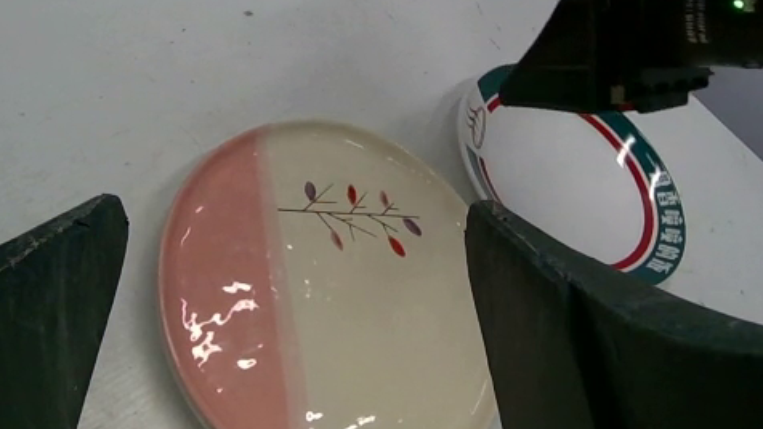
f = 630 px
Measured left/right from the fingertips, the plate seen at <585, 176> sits 222 mm right.
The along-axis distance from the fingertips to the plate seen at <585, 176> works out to 218 mm.
